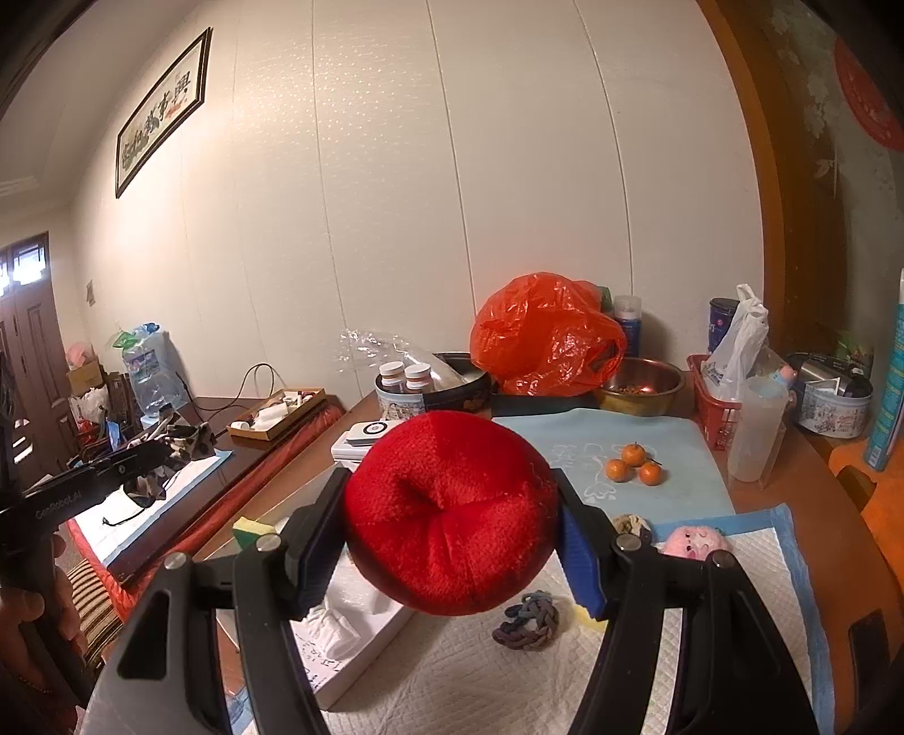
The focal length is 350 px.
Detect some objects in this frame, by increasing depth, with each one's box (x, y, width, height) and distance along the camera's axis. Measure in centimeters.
braided rope toy: [492, 591, 67, 60], 24.8 cm
pink plush toy: [662, 526, 68, 34], 26.8 cm
red plastic basket: [687, 354, 54, 96], 42.6 cm
white box: [331, 432, 40, 31], 56.3 cm
red plastic bag: [470, 273, 157, 123], 60.4 cm
metal bowl: [597, 357, 88, 59], 63.4 cm

